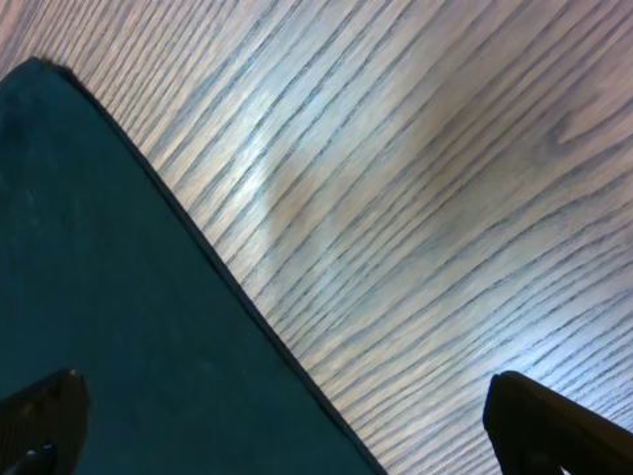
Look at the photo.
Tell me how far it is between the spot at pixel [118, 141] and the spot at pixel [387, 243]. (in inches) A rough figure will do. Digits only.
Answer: 5
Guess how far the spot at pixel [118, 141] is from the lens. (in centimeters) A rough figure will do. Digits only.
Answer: 19
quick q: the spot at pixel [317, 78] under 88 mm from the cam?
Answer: no
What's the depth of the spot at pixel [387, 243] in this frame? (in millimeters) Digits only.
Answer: 188
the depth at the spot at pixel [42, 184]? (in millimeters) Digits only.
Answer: 203
